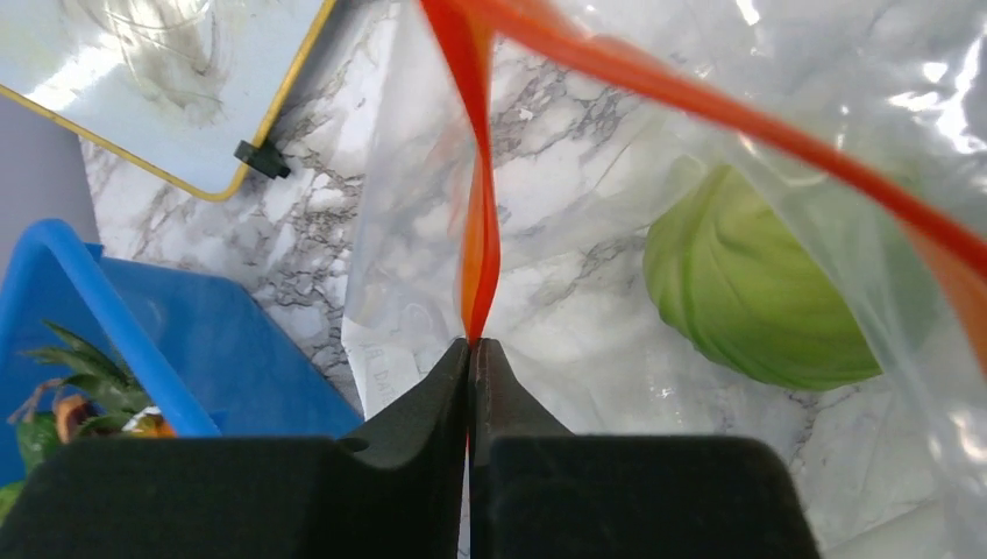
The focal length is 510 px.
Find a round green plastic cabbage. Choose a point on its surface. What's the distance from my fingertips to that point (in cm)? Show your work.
Where the fingertips would meet: pixel (473, 348), depth ≈ 14.9 cm
Round green plastic cabbage: pixel (741, 291), depth ≈ 16.4 cm
Forward = object depth − fingertip depth = 16.4 − 14.9 = 1.5 cm
Right of the fingertips ≈ 8.7 cm
Down from the fingertips ≈ -1.6 cm
Straight-line distance = √(forward² + right² + down²) = √(1.5² + 8.7² + (-1.6)²) = 9.0 cm
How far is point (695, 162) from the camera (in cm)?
24.5
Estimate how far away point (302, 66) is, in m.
0.372
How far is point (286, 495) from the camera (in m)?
0.031
